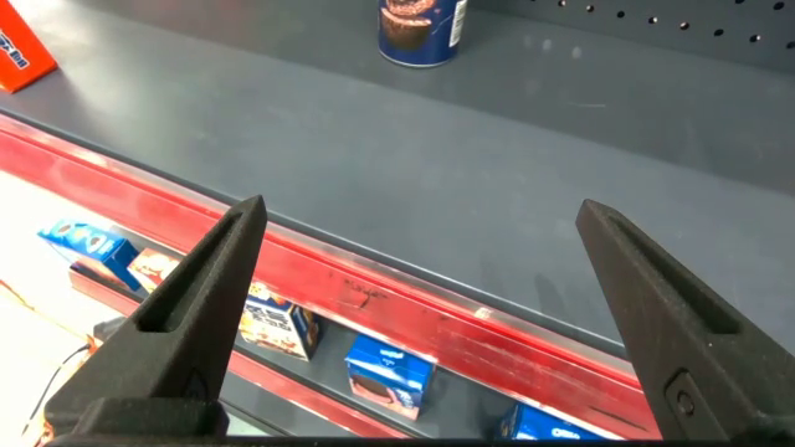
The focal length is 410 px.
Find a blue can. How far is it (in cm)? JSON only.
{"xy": [420, 24], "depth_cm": 31.1}
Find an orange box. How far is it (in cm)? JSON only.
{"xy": [26, 60], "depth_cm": 30.5}
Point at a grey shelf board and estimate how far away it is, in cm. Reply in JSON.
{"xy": [440, 163], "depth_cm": 27.6}
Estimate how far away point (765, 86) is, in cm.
34.4
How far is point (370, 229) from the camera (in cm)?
24.3
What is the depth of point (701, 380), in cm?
7.3
